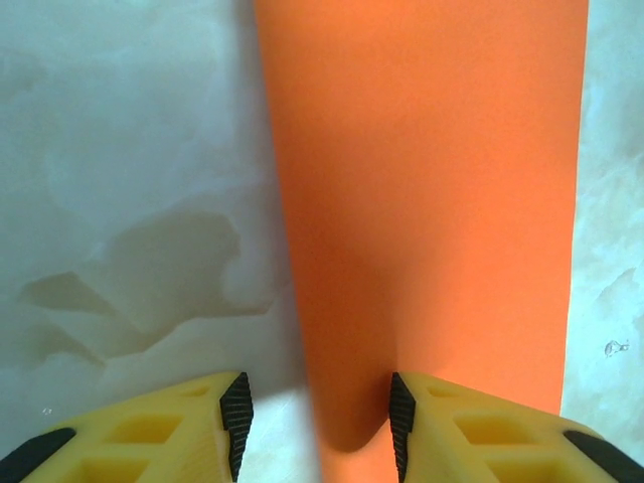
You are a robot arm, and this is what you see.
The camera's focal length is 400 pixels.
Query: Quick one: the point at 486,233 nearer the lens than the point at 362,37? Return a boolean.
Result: False
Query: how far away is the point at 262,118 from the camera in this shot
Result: Approx. 8.1 cm.
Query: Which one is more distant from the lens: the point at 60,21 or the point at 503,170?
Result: The point at 503,170.
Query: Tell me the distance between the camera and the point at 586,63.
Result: Approx. 11.0 cm.
